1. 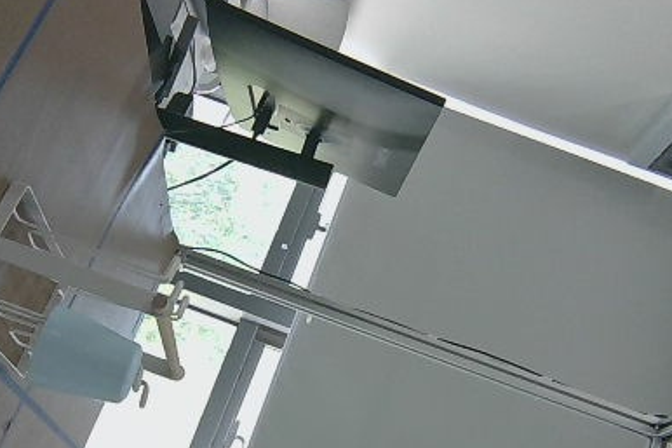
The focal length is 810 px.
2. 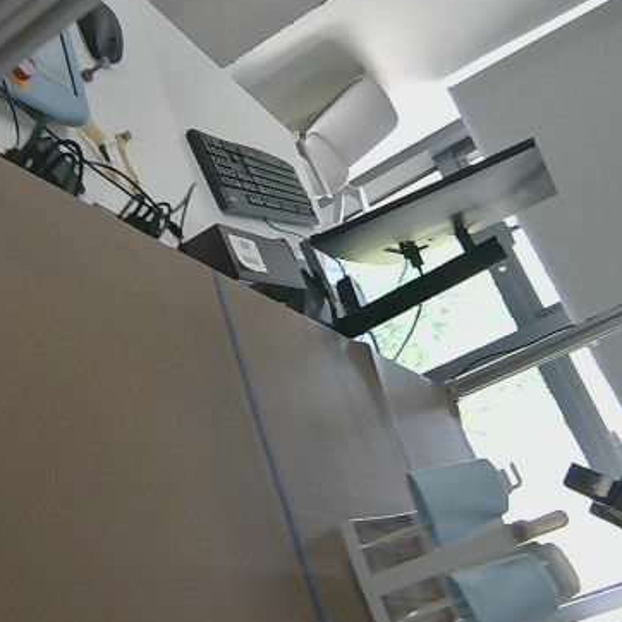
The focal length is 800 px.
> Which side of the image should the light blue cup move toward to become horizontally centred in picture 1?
right
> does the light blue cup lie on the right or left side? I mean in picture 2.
right
